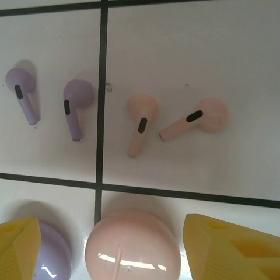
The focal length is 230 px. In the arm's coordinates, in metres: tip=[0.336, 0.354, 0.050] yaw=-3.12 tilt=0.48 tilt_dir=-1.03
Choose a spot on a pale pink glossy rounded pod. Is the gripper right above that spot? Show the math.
Pale pink glossy rounded pod: at (132, 251)
Going straight down, the gripper lands at: (127, 199)
Gap right in the image ≈ 0.006 m
Gap up in the image ≈ -0.020 m
Image right, in the arm's axes = (cos(yaw), sin(yaw)) = (cos(-3.12), sin(-3.12)) = (-1.000, -0.022)
Image up, in the arm's axes = (-sin(yaw), cos(yaw)) = (0.022, -1.000)
Move = gap right · image right + gap up · image up = 0.006 · (-1.000, -0.022) + (-0.020) · (0.022, -1.000) = (-0.006, 0.020) m
New position = tip + move = (0.336, 0.354) + (-0.006, 0.020) = (0.330, 0.374) m
Length of the move = √((-0.006)² + 0.020²) = 0.021 m
Lined up (within 0.02 m)? 0.021 ≥ 0.02, so no
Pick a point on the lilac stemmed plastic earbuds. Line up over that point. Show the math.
Lilac stemmed plastic earbuds: at (23, 93)
Going straight down, the gripper lands at: (127, 199)
Gap right in the image ≈ -0.056 m
Gap up in the image ≈ 0.061 m
Image right, in the arm's axes = (cos(yaw), sin(yaw)) = (cos(-3.12), sin(-3.12)) = (-1.000, -0.022)
Image up, in the arm's axes = (-sin(yaw), cos(yaw)) = (0.022, -1.000)
Move = gap right · image right + gap up · image up = -0.056 · (-1.000, -0.022) + 0.061 · (0.022, -1.000) = (0.057, -0.060) m
New position = tip + move = (0.336, 0.354) + (0.057, -0.060) = (0.393, 0.294) m
Length of the move = √(0.057² + (-0.060)²) = 0.083 m
Lined up to begin with (within 0.02 m)? 0.083 ≥ 0.02, so no
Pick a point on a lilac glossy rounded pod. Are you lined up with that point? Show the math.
Lilac glossy rounded pod: at (51, 256)
Going straight down, the gripper lands at: (127, 199)
Gap right in the image ≈ -0.042 m
Gap up in the image ≈ -0.031 m
Image right, in the arm's axes = (cos(yaw), sin(yaw)) = (cos(-3.12), sin(-3.12)) = (-1.000, -0.022)
Image up, in the arm's axes = (-sin(yaw), cos(yaw)) = (0.022, -1.000)
Move = gap right · image right + gap up · image up = -0.042 · (-1.000, -0.022) + (-0.031) · (0.022, -1.000) = (0.041, 0.032) m
New position = tip + move = (0.336, 0.354) + (0.041, 0.032) = (0.377, 0.386) m
Length of the move = √(0.041² + 0.032²) = 0.052 m
Lined up (within 0.02 m)? 0.052 ≥ 0.02, so no
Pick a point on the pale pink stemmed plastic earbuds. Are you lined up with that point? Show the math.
Pale pink stemmed plastic earbuds: at (142, 119)
Going straight down, the gripper lands at: (127, 199)
Gap right in the image ≈ 0.011 m
Gap up in the image ≈ 0.044 m
Image right, in the arm's axes = (cos(yaw), sin(yaw)) = (cos(-3.12), sin(-3.12)) = (-1.000, -0.022)
Image up, in the arm's axes = (-sin(yaw), cos(yaw)) = (0.022, -1.000)
Move = gap right · image right + gap up · image up = 0.011 · (-1.000, -0.022) + 0.044 · (0.022, -1.000) = (-0.010, -0.044) m
New position = tip + move = (0.336, 0.354) + (-0.010, -0.044) = (0.326, 0.310) m
Length of the move = √((-0.010)² + (-0.044)²) = 0.045 m
Lined up (within 0.02 m)? 0.045 ≥ 0.02, so no
